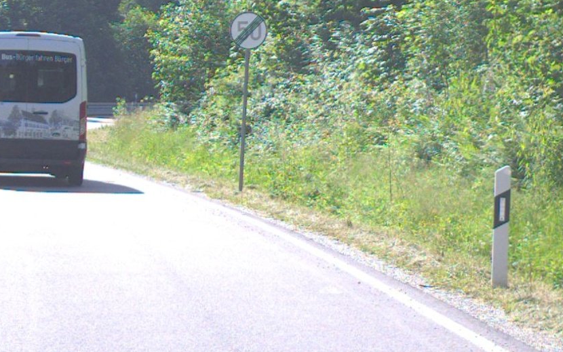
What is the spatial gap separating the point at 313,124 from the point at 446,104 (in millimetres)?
9686

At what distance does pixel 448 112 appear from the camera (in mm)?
36498

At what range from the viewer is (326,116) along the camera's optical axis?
4627 cm

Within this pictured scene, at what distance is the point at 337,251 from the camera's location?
73.0 ft

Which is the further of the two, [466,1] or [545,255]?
[466,1]

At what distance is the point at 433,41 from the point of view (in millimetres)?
42062

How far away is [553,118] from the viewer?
26028 millimetres

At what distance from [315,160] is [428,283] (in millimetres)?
21424

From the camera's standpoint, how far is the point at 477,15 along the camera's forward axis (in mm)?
36777

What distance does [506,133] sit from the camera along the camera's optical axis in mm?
27420

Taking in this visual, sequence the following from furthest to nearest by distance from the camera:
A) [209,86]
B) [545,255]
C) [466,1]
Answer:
[209,86] > [466,1] > [545,255]

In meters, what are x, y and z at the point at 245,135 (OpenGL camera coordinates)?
(-0.76, 0.86, -50.07)

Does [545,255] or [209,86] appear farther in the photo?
[209,86]

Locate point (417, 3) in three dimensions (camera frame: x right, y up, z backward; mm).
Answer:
(2487, 3132, -42425)

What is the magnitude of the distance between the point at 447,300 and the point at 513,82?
15.8 metres

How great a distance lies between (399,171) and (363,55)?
1295cm

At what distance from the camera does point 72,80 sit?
119 feet

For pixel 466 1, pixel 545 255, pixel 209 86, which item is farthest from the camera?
pixel 209 86

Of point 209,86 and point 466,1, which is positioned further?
point 209,86

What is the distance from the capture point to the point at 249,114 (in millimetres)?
57247

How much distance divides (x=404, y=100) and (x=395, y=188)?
826 centimetres

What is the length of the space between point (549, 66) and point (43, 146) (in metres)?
9.58

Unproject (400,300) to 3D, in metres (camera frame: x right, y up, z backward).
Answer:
(0.88, -0.91, -17.24)
